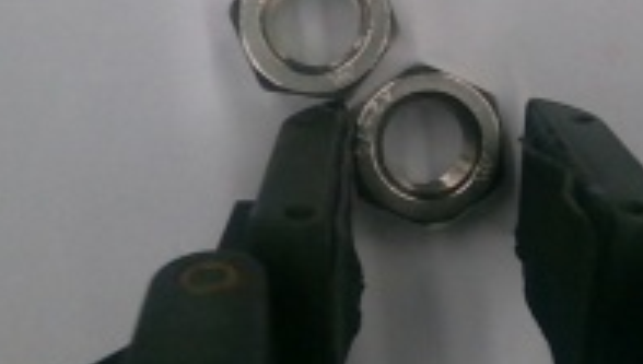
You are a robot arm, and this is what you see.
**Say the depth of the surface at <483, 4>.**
0.105m

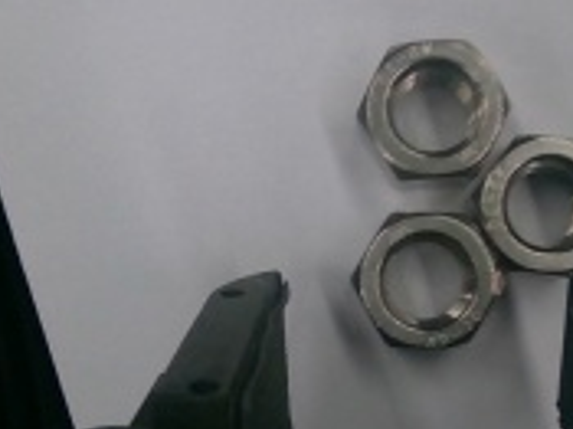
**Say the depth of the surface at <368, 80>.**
0.120m

